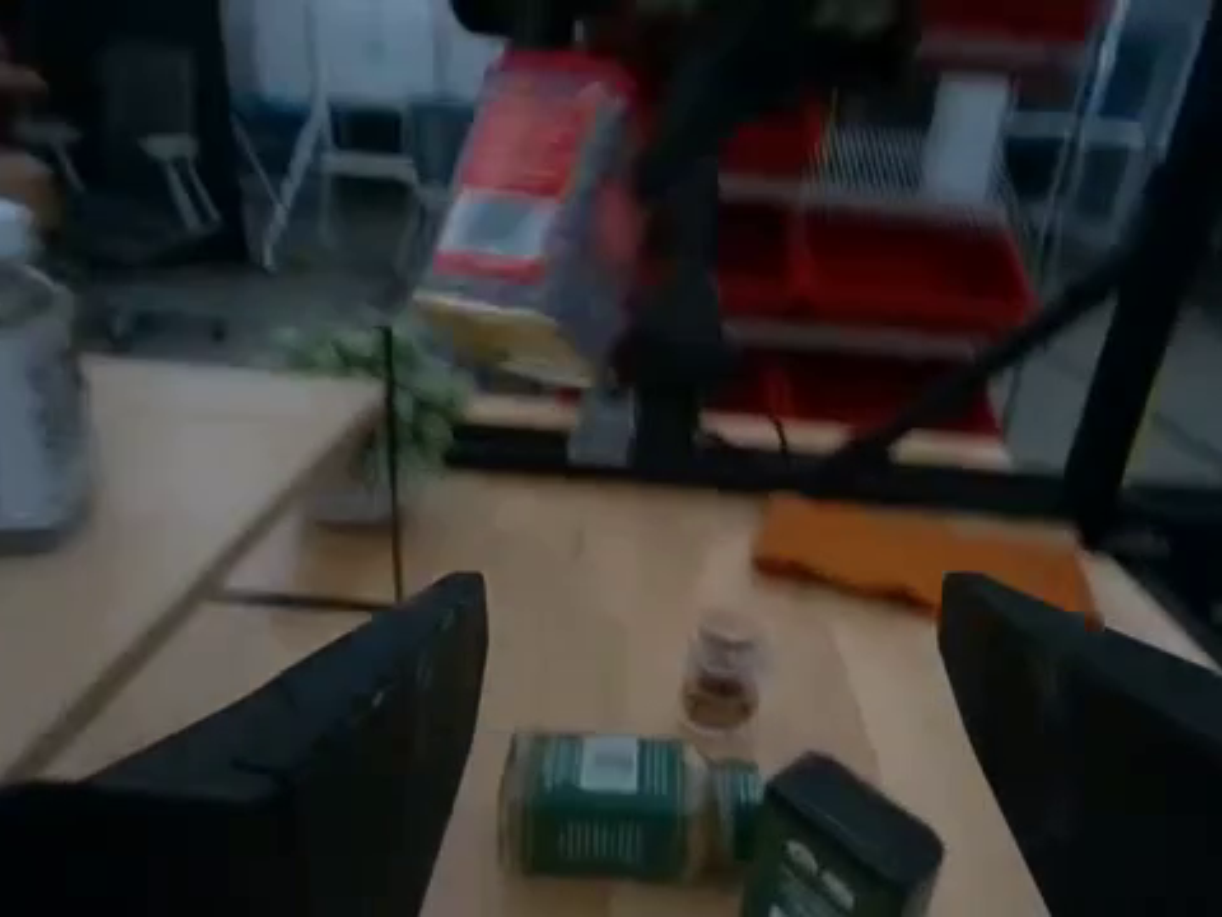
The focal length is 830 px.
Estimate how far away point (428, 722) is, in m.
0.08
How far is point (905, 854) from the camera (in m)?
0.27
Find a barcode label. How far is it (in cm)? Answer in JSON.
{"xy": [497, 225], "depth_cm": 23.1}
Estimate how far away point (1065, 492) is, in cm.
70.1
